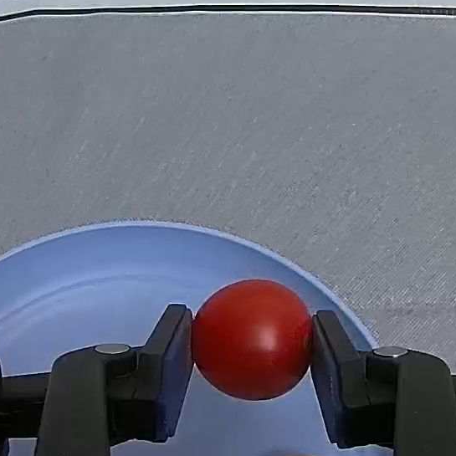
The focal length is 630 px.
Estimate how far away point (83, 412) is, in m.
0.079
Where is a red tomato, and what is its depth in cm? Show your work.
Location: (253, 338)
Edges: (251, 279), (251, 400)
Size in pixels = 400 − 279 = 121 px
Physical size ≈ 2.7 cm
Distance from the camera = focal length × physical size / size in pixels = 630 × 2.7 / 121 = 14.1 cm
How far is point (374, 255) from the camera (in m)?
0.275
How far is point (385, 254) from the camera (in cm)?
27.6
